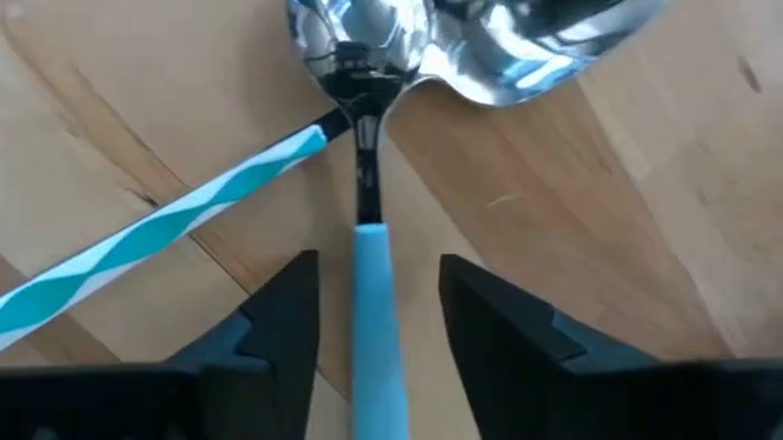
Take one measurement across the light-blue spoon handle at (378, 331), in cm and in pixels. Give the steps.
Actual size ~ 1.0 cm
Edge pixels: (352, 333), (397, 331)
Size in pixels = sqrt((397 - 352)**2 + (333 - 331)**2) = 45 px
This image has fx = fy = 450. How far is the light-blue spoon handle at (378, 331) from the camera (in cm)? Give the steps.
Distance from the camera = focal length * actual size / size in pixels = 450 * 1.0 / 45 = 10.0 cm
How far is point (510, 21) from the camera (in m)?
0.091
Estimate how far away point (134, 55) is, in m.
0.096
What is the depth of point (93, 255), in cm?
9.5
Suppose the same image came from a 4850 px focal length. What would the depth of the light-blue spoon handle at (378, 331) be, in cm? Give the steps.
Distance from the camera = focal length * actual size / size in pixels = 4850 * 1.0 / 45 = 107.8 cm
